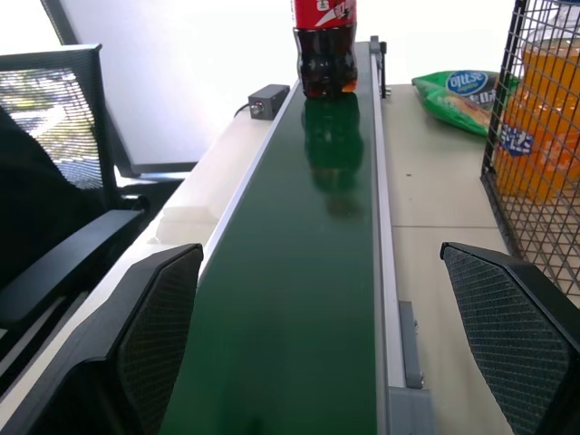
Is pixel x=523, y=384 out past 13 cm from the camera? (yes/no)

No.

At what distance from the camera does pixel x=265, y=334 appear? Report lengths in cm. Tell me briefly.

About 13.8 cm from the camera.

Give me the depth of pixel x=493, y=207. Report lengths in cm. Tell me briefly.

Roughly 29.2 cm.

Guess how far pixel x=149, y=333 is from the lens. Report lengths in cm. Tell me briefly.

Close to 6.6 cm.

